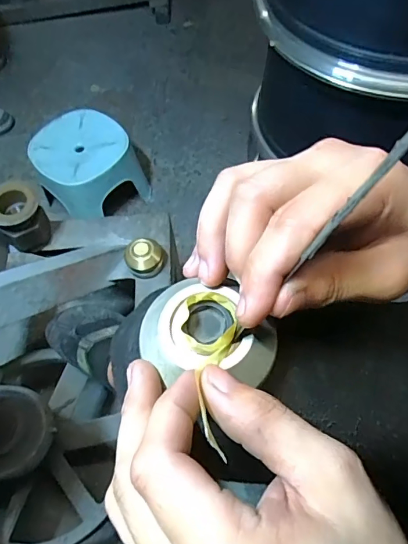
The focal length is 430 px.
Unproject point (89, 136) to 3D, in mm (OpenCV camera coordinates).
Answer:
(-262, -309, 979)

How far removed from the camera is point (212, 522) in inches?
4.84

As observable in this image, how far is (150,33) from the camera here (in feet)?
4.495

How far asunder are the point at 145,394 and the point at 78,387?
0.619 meters

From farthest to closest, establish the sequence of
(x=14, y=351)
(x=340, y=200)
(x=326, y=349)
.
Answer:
(x=14, y=351), (x=326, y=349), (x=340, y=200)

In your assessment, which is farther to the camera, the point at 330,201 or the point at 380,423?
the point at 380,423

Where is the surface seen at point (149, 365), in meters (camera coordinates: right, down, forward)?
(-0.023, 0.040, 0.184)

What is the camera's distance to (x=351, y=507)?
13.6cm

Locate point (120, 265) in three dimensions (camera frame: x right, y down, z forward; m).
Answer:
(-0.138, -0.010, 0.710)

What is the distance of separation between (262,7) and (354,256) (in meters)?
0.642

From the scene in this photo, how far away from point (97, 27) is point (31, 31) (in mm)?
209

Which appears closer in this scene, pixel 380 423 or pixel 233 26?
pixel 380 423

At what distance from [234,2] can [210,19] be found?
4.25 inches

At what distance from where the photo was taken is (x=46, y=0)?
140.4cm

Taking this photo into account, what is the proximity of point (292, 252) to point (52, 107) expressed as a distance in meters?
1.289

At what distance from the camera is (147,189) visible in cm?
110.4

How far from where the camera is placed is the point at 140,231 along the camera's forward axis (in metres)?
0.745

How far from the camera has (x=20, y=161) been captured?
1159mm

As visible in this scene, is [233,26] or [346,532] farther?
[233,26]

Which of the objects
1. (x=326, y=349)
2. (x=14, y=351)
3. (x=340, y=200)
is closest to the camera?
(x=340, y=200)

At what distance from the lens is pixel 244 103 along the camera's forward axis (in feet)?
3.957

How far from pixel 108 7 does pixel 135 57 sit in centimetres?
22.3

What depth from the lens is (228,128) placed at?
115.1cm
